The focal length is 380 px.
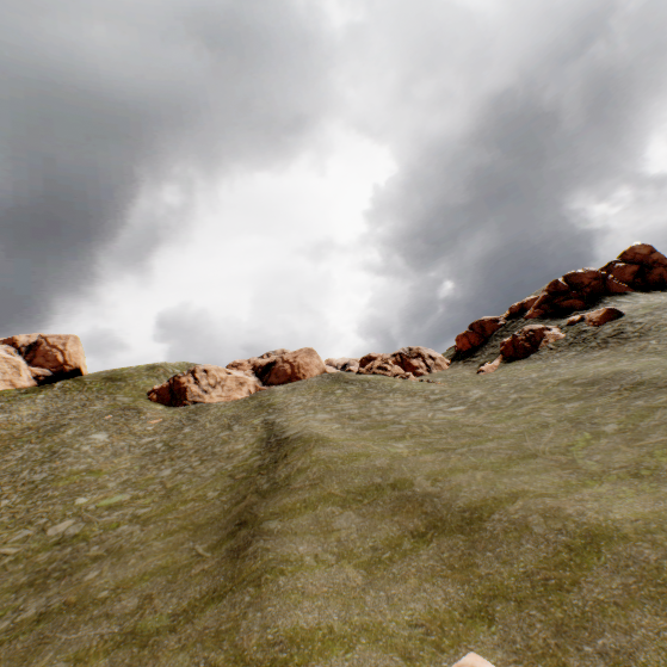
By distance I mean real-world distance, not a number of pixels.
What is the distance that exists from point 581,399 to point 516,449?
8.22 m

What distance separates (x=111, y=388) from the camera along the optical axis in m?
61.4

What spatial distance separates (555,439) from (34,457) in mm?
39113

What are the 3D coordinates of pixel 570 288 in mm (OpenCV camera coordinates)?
(30218, -5770, 47756)

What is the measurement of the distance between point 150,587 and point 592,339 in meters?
37.7

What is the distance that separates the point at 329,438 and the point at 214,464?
8704 millimetres

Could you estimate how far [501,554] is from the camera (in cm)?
1019

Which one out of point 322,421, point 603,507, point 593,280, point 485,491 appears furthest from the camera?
point 593,280

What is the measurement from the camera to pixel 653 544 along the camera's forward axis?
8.66 m

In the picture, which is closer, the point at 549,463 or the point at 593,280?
the point at 549,463

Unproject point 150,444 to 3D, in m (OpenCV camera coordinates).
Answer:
(-16.26, 9.87, 34.96)

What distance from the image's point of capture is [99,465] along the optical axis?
30.1m

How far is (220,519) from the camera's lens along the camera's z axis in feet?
55.2

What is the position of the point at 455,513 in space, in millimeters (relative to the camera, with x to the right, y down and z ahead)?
(3916, 5764, 12490)

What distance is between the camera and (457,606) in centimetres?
909

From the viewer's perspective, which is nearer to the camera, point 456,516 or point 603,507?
point 603,507

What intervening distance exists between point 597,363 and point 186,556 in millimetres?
29623

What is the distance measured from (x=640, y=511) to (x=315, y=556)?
900 centimetres

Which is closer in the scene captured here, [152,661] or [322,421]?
[152,661]

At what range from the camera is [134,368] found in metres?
73.7

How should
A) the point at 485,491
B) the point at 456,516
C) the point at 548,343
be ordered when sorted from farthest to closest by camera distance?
the point at 548,343 > the point at 485,491 > the point at 456,516

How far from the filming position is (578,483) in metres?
12.8

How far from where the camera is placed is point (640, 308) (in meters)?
36.6
